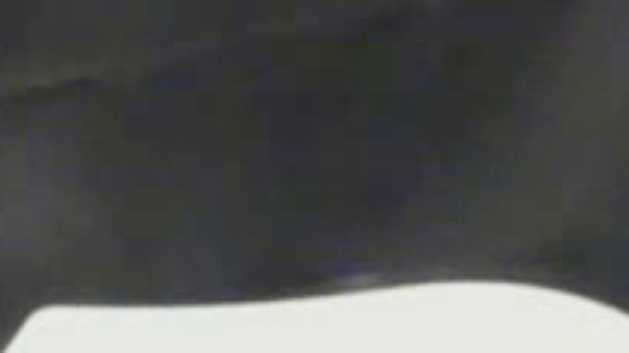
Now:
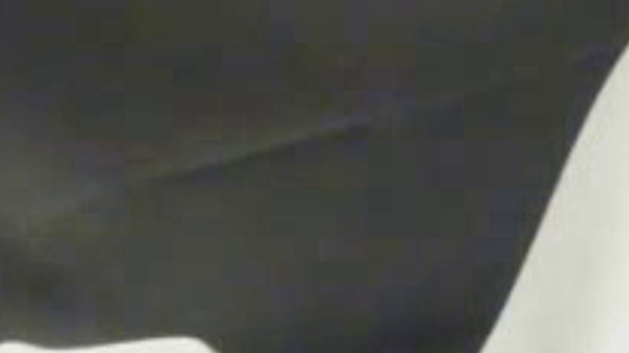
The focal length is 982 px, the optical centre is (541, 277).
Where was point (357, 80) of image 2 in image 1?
[91, 35]
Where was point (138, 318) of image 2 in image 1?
out of view
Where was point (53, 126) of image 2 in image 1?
out of view
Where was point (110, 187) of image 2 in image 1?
out of view
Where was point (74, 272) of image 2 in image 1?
out of view
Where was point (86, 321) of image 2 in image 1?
out of view
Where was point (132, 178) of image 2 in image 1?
out of view
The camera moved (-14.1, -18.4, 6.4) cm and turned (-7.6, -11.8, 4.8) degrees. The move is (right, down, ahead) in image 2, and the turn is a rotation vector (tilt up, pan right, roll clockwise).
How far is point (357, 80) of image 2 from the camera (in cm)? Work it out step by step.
In image 1: (91, 35)
Lens distortion: too large to triangulate
Depth by eye ≈ 96.4 cm
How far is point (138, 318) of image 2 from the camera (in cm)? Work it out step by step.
In image 1: out of view, so can't triangulate
Depth by eye ≈ 122.0 cm
